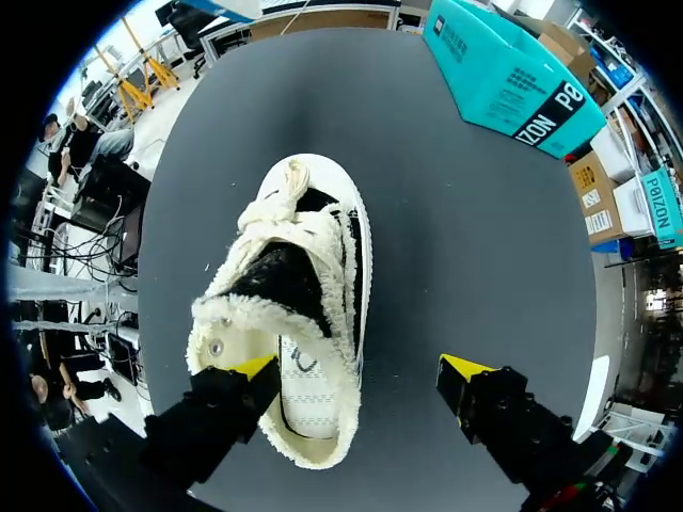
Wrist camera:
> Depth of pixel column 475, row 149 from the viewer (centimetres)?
That's 22.6 cm.
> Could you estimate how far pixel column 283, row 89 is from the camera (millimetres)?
Approximately 229 mm.
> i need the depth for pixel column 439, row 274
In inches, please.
It's 7.9 in away.
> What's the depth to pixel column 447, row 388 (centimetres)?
I'd say 8.6 cm.
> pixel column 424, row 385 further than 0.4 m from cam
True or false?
false
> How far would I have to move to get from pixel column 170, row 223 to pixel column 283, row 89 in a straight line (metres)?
Around 0.238 m, point to point.
